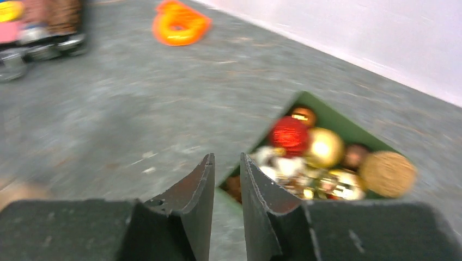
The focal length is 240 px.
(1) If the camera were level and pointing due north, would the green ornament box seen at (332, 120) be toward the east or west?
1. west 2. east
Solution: 2. east
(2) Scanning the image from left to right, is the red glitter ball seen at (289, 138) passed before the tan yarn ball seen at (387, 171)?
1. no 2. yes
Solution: 2. yes
